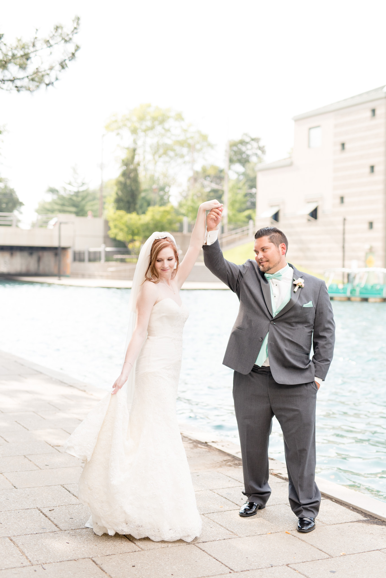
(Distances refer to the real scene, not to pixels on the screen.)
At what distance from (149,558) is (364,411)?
601cm

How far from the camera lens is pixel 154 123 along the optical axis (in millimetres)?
68750

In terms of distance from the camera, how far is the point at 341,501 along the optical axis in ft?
14.3

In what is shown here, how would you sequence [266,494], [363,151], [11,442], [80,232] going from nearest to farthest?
[266,494] < [11,442] < [363,151] < [80,232]

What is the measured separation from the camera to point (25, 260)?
186 ft

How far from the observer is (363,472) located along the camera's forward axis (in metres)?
6.07

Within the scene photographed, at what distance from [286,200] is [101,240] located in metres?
17.8

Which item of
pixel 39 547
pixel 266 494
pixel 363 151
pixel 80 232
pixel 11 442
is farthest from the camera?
pixel 80 232

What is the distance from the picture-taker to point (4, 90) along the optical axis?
8898mm

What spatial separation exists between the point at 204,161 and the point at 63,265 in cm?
2435

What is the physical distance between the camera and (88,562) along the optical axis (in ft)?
10.5

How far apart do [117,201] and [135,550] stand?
54730 millimetres

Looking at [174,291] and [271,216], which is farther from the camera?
[271,216]

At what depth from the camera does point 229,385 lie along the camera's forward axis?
1034 cm

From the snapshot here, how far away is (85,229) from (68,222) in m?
2.15

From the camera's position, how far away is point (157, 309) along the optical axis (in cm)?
371

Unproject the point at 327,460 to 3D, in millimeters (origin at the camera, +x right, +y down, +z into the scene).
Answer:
(1432, 1831, 6414)

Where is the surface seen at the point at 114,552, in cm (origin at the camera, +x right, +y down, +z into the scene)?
(-44, 146, 334)

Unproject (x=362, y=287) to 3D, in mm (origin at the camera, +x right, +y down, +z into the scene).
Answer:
(9331, -70, 33156)

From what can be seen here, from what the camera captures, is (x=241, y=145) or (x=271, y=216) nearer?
(x=271, y=216)

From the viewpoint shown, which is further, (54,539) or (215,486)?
(215,486)

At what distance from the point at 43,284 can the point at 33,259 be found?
13.9 meters

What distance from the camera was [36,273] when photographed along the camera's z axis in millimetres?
57188
